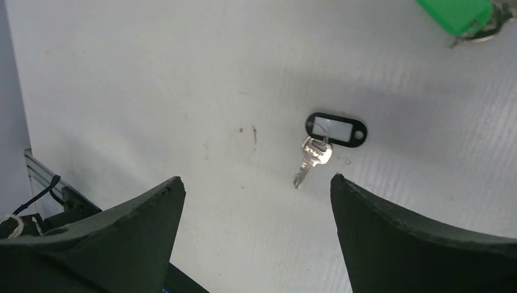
Robot, how far forward along the gripper's pointing direction is the green-tagged key from your fingertips (millimetres)?
Answer: roughly 73 mm
how far left-right is the green-tagged key relative to the hand
(in millimetres)
Answer: right 118 mm
